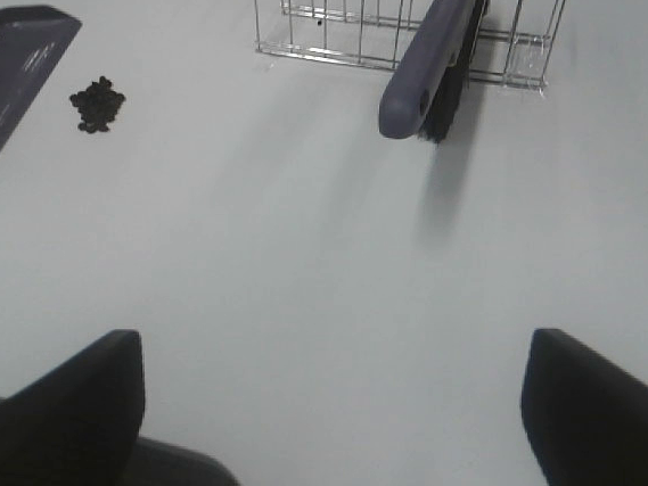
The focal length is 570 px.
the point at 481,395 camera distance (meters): 0.37
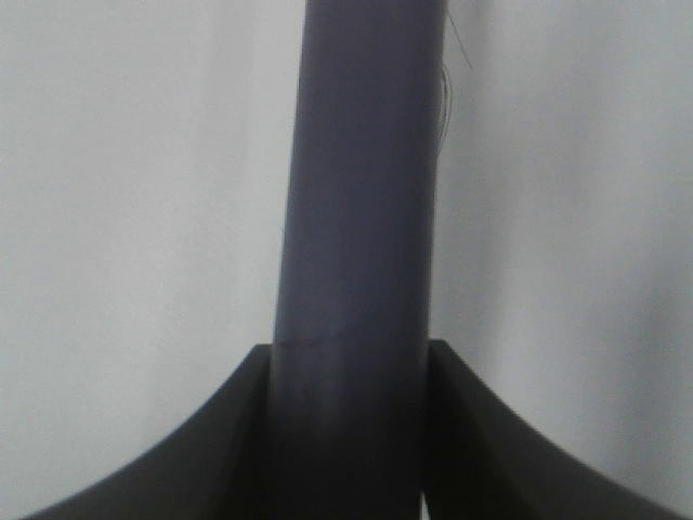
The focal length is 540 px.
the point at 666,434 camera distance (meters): 0.27
